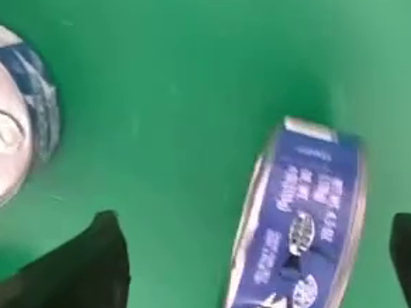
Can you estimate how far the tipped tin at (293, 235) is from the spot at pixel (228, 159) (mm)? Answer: 99 millimetres or so.
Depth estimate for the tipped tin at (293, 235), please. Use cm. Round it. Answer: It's about 12 centimetres away.
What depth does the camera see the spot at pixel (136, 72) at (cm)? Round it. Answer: I'd say 21 centimetres.
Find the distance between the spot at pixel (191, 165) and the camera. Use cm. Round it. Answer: Roughly 22 centimetres.
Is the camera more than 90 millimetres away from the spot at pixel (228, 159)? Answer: Yes.
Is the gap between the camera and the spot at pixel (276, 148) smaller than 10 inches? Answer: Yes.
